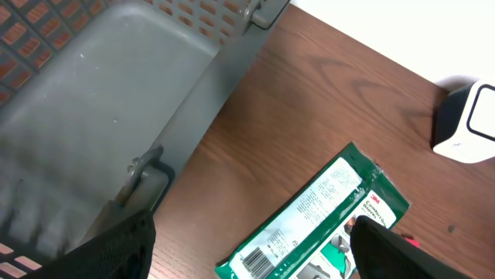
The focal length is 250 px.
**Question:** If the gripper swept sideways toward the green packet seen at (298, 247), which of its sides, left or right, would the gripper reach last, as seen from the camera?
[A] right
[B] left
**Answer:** [A] right

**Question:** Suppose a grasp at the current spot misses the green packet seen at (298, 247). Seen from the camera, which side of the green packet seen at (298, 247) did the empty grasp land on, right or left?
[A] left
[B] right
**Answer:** [A] left

